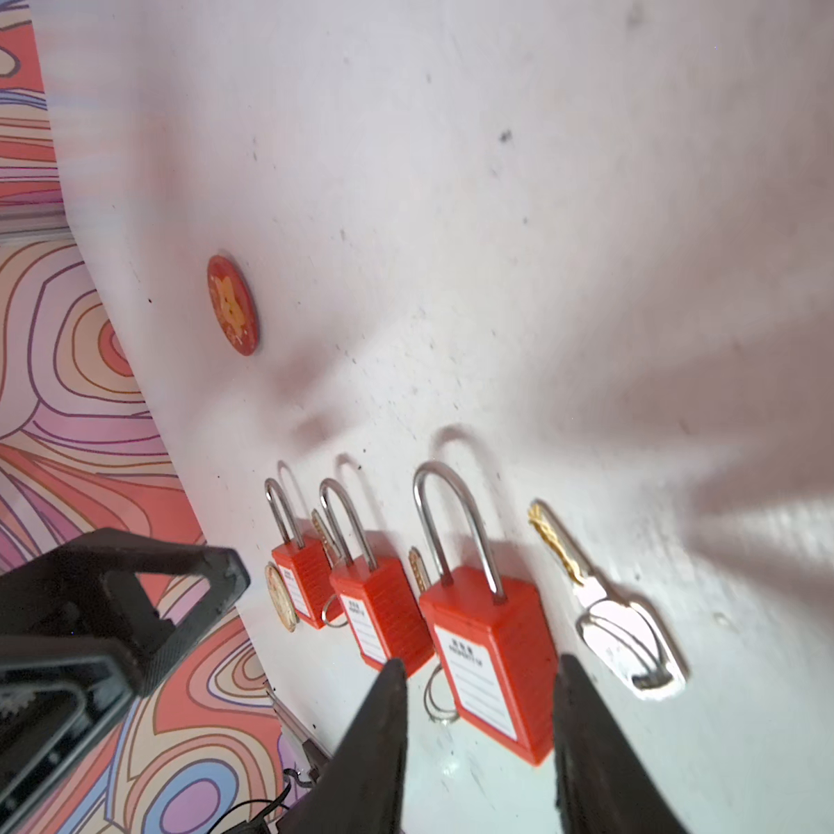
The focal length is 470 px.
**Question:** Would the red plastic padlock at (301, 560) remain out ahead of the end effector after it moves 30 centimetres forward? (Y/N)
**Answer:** N

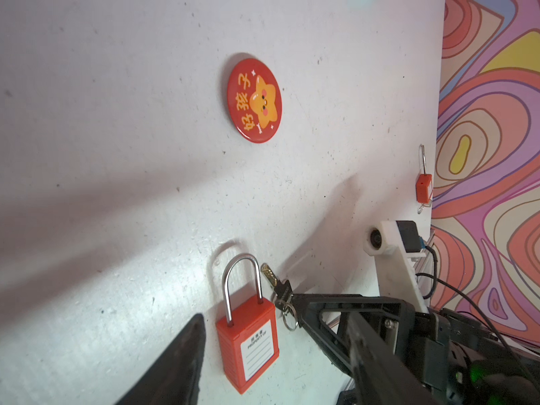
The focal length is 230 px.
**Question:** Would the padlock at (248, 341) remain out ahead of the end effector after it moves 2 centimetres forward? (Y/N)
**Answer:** Y

